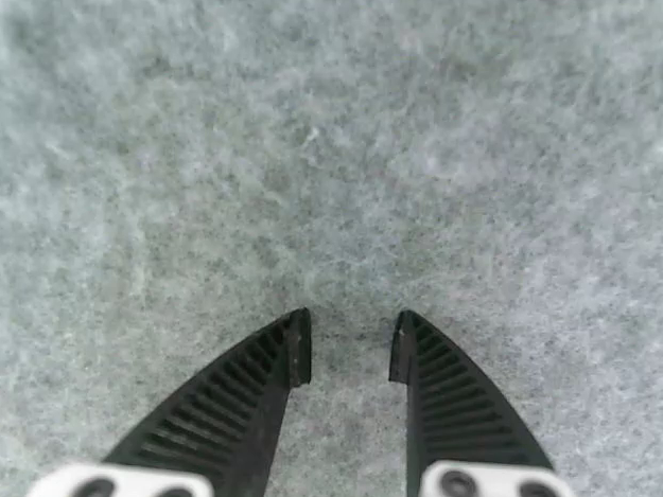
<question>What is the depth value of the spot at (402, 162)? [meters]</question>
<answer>0.103 meters</answer>
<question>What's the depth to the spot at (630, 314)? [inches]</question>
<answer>4.5 inches</answer>
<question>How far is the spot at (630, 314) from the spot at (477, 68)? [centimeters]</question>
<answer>6.9 centimeters</answer>
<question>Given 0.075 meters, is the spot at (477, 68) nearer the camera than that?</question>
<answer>no</answer>
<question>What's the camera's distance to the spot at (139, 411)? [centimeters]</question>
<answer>11.8 centimeters</answer>
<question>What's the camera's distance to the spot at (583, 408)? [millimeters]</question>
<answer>122 millimeters</answer>
